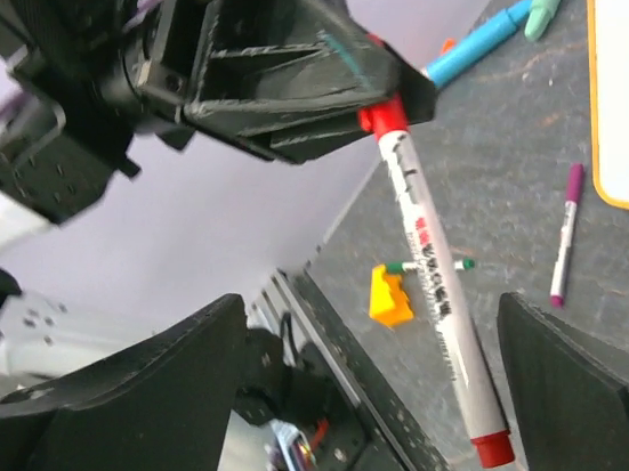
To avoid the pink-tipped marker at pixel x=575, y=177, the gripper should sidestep left.
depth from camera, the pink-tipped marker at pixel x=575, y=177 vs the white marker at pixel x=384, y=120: farther
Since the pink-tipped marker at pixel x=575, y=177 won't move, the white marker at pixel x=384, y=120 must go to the right in the image to meet it.
